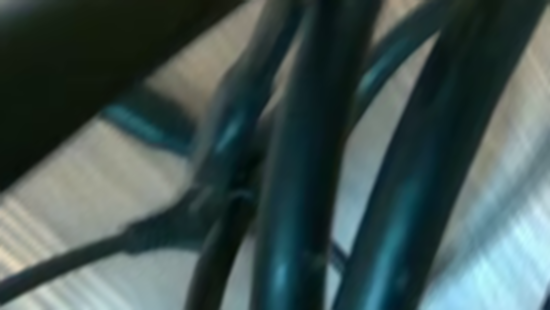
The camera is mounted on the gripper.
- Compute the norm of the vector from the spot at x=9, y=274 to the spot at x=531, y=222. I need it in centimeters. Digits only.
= 18.6
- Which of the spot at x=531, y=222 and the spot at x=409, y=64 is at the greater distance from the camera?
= spot at x=531, y=222
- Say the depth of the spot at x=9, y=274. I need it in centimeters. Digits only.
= 23.0
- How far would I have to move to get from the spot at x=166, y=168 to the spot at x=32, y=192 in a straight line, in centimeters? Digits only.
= 4.2
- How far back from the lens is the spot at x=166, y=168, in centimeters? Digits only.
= 22.2
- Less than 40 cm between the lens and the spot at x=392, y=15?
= Yes
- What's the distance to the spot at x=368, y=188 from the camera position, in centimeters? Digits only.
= 22.1
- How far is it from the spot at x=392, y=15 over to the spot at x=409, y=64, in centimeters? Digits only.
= 1.6
